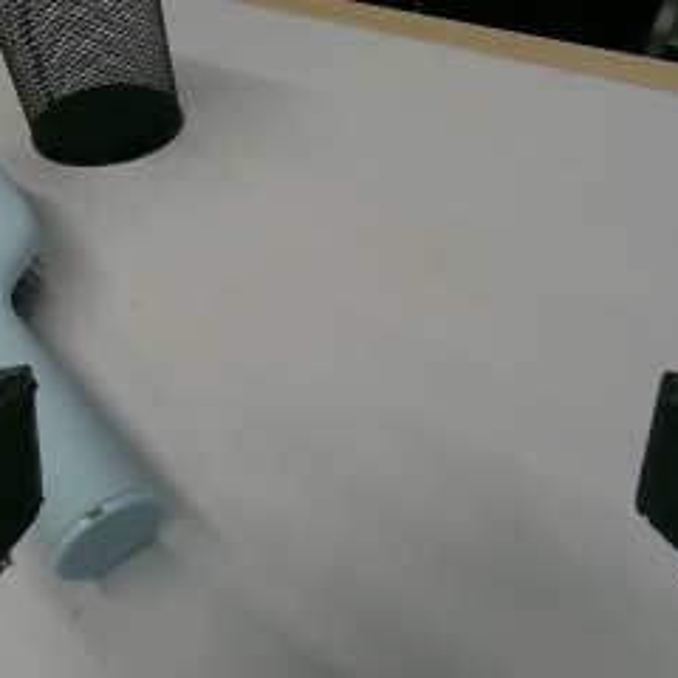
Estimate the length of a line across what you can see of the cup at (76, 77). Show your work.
Physical size ≈ 7.8 cm
Endpoints: (14, 89), (170, 60)
Size in pixels = √((170 - 14)² + (89 - 60)²) = 159 px
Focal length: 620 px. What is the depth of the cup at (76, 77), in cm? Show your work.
Depth = focal length · physical size / size in pixels = 620 · 7.8 / 159 = 30.4 cm
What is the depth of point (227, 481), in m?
0.186
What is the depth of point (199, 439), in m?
0.198
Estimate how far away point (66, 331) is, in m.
0.235
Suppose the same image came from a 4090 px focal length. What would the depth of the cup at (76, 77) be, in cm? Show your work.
Depth = focal length · physical size / size in pixels = 4090 · 7.8 / 159 = 200.6 cm
